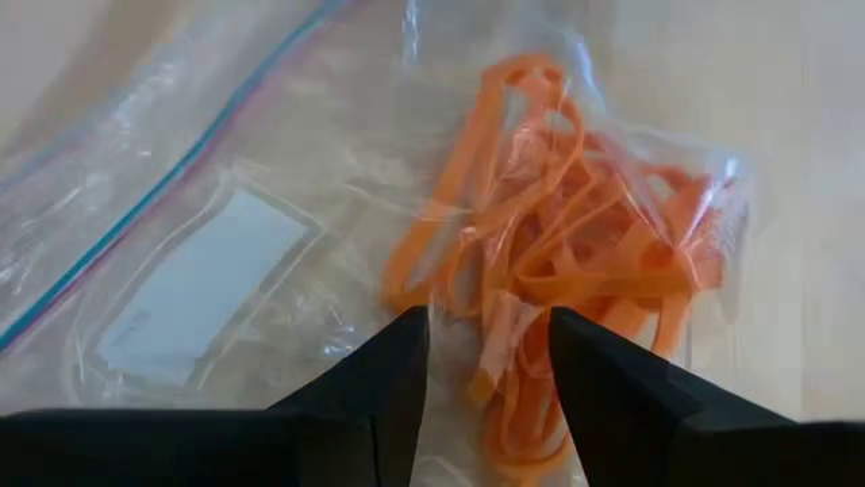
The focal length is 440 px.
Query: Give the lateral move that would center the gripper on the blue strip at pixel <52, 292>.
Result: 3.6 inches left.
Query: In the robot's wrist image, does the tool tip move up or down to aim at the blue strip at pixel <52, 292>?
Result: Up.
